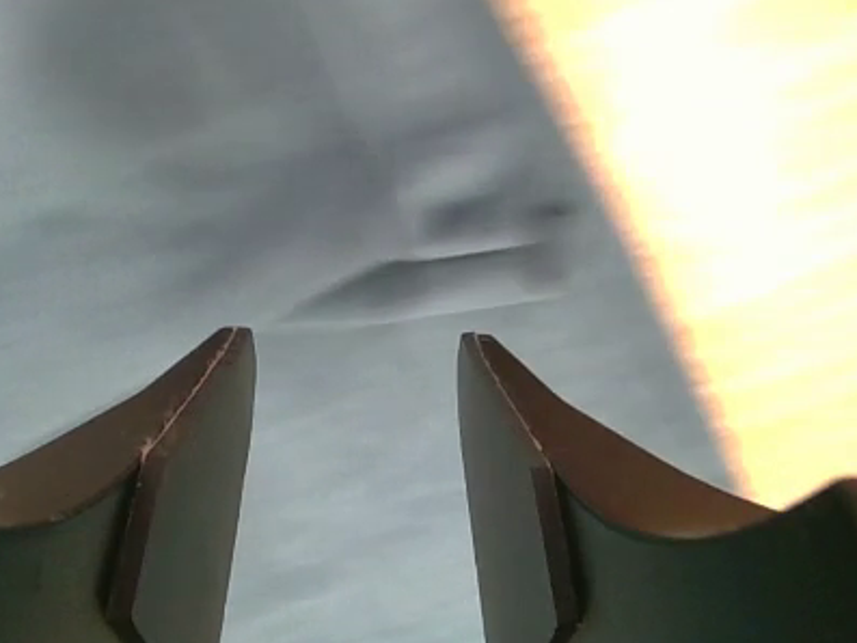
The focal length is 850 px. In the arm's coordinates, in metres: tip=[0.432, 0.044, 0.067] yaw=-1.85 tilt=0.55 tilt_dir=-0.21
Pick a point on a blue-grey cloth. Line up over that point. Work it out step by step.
Blue-grey cloth: pixel (216, 93)
Going straight down, the gripper lands at: (363, 261)
Error right in the picture ≈ -0.033 m
Error up in the picture ≈ 0.038 m
Picture right, in the arm's axes = (cos(yaw), sin(yaw)) = (cos(-1.85), sin(-1.85)) = (-0.276, -0.961)
Picture up, in the arm's axes = (-sin(yaw), cos(yaw)) = (0.961, -0.276)
Move = error right × picture right + error up × picture up = -0.033 × (-0.276, -0.961) + 0.038 × (0.961, -0.276) = (0.046, 0.021) m
New position = tip + move = (0.432, 0.044) + (0.046, 0.021) = (0.478, 0.065) m
Length of the move = √(0.046² + 0.021²) = 0.051 m
Lined up to begin with (within 0.02 m)? 0.051 ≥ 0.02, so no
